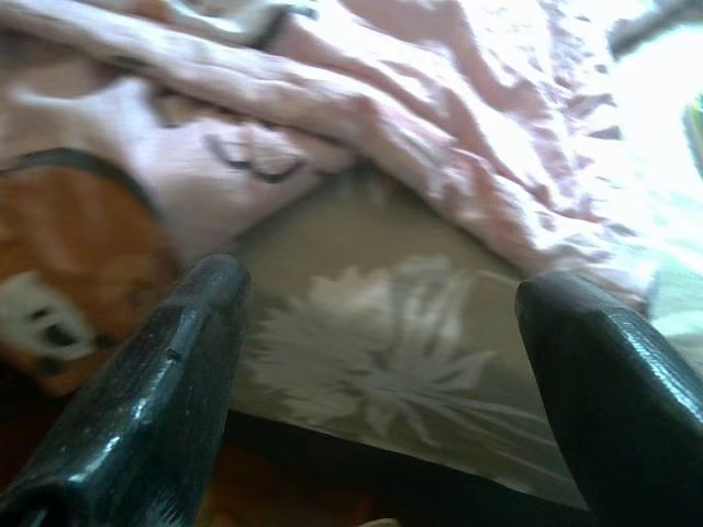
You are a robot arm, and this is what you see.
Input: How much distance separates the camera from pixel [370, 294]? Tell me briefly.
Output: Pixel [370, 294] sits 26.0 cm from the camera.
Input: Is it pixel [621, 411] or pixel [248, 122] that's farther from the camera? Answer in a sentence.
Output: In terms of distance to the camera, between pixel [621, 411] and pixel [248, 122] the larger belongs to pixel [248, 122].
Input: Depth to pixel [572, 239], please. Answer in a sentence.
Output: From the viewpoint of this photo, pixel [572, 239] is 24.4 cm away.
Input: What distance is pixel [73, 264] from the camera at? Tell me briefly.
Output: The camera is separated from pixel [73, 264] by 22.2 cm.
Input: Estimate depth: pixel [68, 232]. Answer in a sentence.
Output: From the viewpoint of this photo, pixel [68, 232] is 22.1 cm away.
